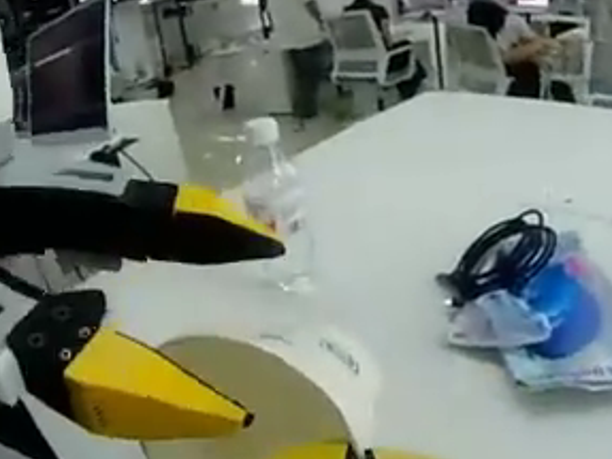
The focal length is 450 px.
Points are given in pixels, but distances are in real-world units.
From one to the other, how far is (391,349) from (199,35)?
6.01 m

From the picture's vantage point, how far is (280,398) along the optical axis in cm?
12.4

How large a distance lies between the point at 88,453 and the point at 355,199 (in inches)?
18.77

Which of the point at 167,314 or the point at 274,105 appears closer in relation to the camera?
the point at 167,314

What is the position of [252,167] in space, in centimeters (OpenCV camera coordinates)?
(-5.1, -5.8, 42.0)

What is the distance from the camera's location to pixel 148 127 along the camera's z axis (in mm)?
1990

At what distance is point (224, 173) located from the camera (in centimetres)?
315.8

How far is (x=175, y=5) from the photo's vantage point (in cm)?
542.3

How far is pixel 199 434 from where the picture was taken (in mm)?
113

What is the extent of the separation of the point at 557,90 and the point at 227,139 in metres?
2.86

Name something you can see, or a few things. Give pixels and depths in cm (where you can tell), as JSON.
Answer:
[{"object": "clear water bottle", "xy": [274, 206]}, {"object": "cup", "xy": [284, 391], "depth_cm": 12.4}, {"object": "blue packet", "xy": [544, 310], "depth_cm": 32.2}]

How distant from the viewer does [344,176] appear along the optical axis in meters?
0.73

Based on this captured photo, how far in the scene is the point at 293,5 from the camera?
333.9cm

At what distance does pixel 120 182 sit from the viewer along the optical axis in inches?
6.99

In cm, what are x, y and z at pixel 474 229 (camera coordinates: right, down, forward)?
(19.9, -0.1, 50.9)

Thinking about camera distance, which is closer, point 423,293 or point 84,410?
point 84,410

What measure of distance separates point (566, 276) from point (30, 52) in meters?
1.02

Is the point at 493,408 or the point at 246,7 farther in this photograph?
the point at 246,7
